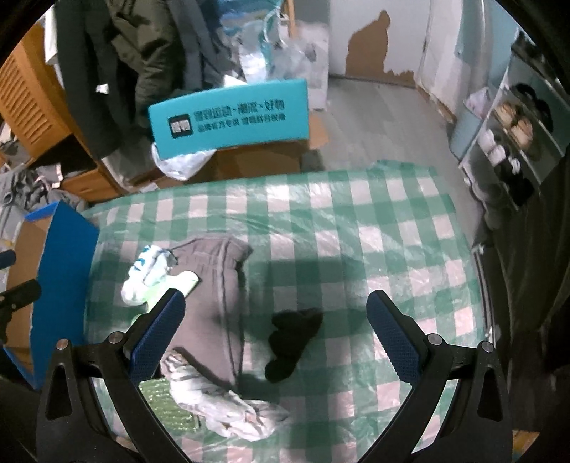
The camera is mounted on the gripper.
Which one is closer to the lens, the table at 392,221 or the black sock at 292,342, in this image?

black sock

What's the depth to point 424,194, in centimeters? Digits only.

28.1

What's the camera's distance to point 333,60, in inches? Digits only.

43.3

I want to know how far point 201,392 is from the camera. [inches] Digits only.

6.2

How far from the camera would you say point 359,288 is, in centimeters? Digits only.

25.5

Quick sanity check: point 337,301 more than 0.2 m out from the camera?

yes

